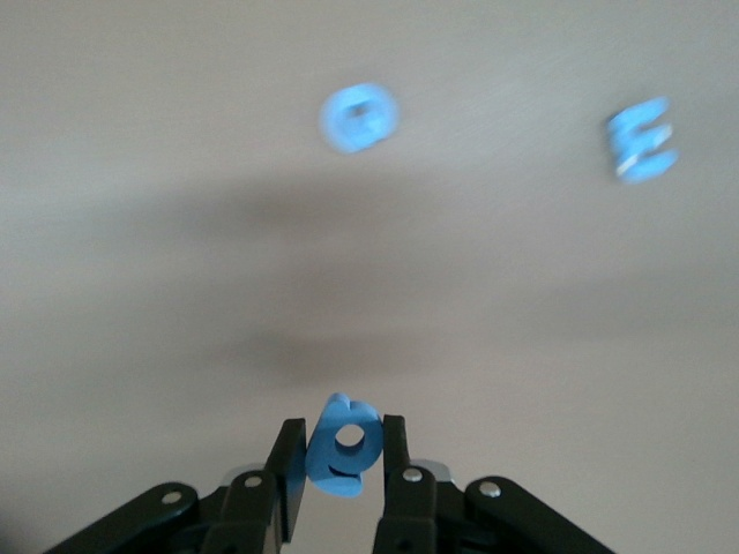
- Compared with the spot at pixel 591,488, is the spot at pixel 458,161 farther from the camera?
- No
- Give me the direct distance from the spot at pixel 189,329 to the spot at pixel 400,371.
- Around 132 millimetres
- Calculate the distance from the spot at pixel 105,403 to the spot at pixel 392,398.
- Around 186 millimetres
